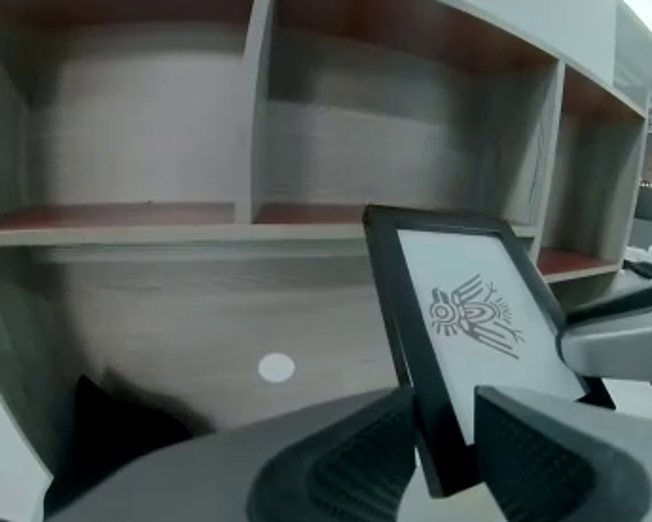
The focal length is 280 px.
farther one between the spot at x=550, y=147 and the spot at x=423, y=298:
The spot at x=550, y=147.
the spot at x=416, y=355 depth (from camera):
12.0 centimeters.
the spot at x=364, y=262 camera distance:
38.6 centimeters.
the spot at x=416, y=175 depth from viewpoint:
35.9 centimeters.
